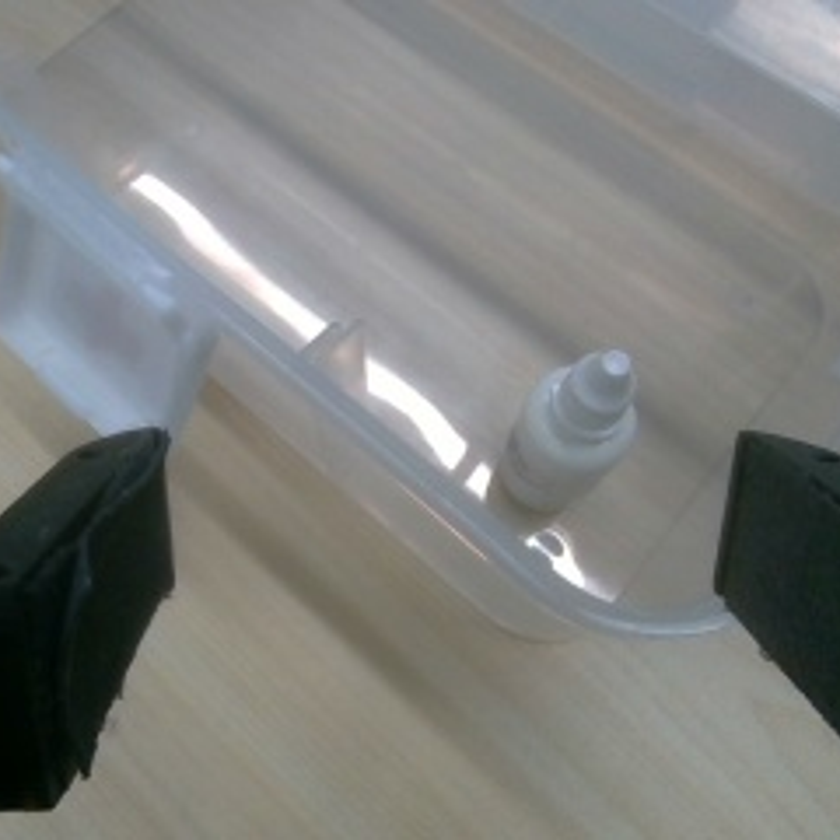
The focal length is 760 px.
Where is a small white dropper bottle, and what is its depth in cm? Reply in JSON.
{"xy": [565, 432], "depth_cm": 19.2}
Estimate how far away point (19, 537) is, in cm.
7.1
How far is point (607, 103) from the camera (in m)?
0.298
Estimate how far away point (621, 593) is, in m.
0.237
